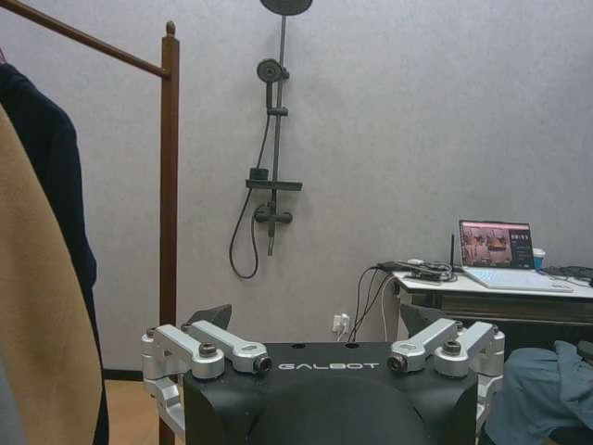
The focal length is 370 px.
> What is the depth value of pixel column 211, row 118?
6.1 feet
> Compute the depth of pixel column 157, row 47 in camera coordinates.
6.0 feet
> Can you tell how far pixel column 225, row 192 is from the camera?
6.2 feet
> So how far away from us is pixel column 438, row 247 in this picture?
6.3 feet
> How much extra distance from the camera does pixel column 548, row 44 have compared with pixel column 552, row 319?
1.2 feet
> dist pixel column 438, row 247 to pixel column 552, row 319?
2.0 feet
> Find the real distance, not the image one, between pixel column 60, row 335 and pixel column 157, row 47.
5.8 feet
